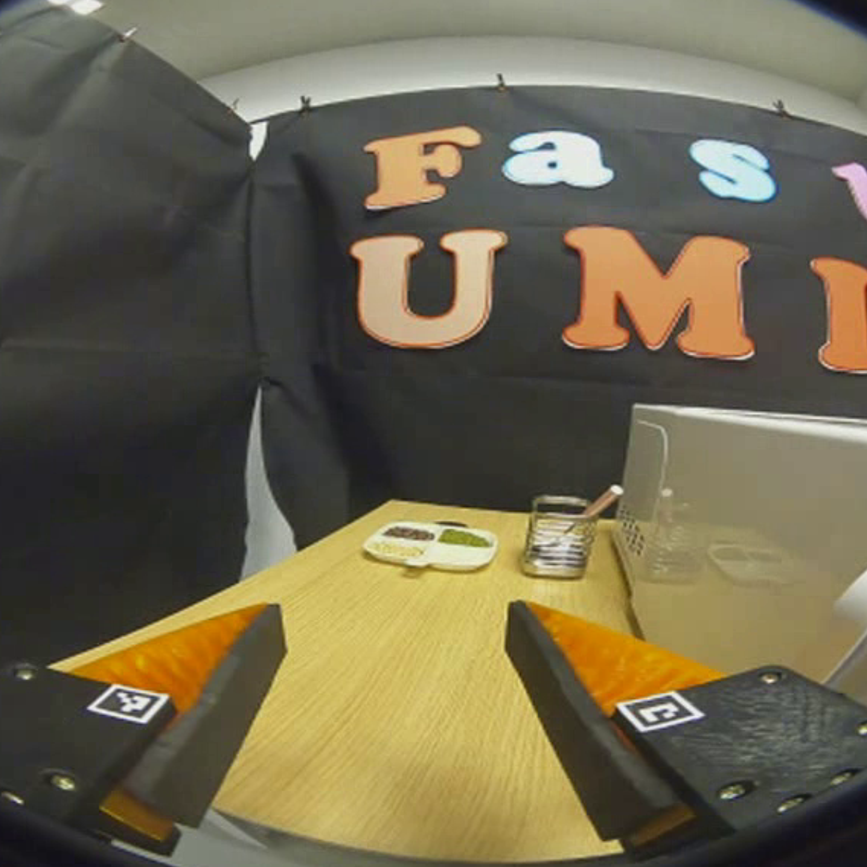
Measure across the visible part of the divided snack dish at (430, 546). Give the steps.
Actual size ~ 18.5 cm
Opposite edges: (366, 539), (495, 551)
Apparent size = sqrt((495 - 366)**2 + (551 - 539)**2) = 130 px
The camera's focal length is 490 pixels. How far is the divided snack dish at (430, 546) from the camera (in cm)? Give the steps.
Depth = focal length * actual size / apparent size = 490 * 18.5 / 130 = 69.7 cm
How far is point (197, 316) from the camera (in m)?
0.981
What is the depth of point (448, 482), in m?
1.010
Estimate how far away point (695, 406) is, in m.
0.813
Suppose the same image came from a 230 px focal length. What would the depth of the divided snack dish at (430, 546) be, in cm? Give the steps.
Depth = focal length * actual size / apparent size = 230 * 18.5 / 130 = 32.7 cm
